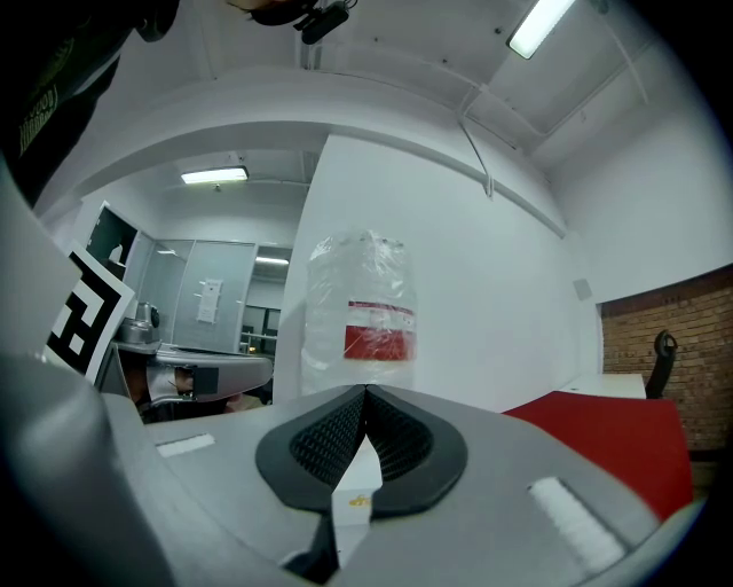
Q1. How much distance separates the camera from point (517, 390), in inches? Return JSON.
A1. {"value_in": 25.6}

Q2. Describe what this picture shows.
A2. A fisheye view from a gripper shows a clear, plastic-looking item with a red and white label in front of a white wall, in a room with ceiling lights and a glass partition.

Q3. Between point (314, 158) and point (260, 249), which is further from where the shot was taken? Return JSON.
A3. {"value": "point (260, 249)"}

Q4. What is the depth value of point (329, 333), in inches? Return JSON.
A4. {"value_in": 11.3}

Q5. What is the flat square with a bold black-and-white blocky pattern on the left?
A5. It is a printed fiducial marker.

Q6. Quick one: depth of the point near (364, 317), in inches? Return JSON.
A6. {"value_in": 11.0}

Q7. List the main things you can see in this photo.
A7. gripper fingers, clear plastic-wrapped item, red surface, ceiling lights, brick wall, black-and-white marker

